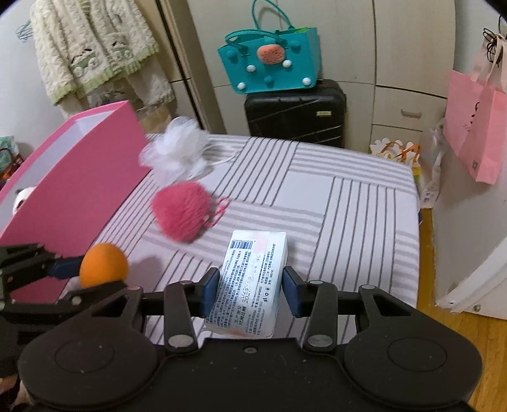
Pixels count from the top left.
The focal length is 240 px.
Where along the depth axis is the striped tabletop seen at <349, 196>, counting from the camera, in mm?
230

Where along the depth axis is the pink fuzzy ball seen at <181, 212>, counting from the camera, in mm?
215

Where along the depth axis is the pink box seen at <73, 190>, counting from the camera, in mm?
216

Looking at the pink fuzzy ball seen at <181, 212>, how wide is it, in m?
0.058

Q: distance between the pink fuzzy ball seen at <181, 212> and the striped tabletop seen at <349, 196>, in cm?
16.9

